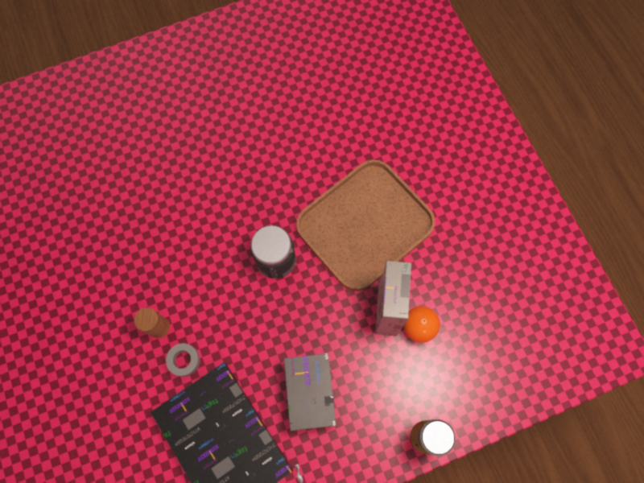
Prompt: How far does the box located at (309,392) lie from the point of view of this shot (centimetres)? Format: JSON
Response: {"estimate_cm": 99.4}

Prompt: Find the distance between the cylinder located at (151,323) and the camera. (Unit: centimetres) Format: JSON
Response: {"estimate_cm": 101.5}

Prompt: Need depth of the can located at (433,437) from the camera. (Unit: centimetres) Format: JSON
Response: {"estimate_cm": 90.3}

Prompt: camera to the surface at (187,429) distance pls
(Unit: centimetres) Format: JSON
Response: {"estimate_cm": 101.9}

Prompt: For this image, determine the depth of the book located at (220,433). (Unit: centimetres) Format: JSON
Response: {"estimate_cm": 101.6}

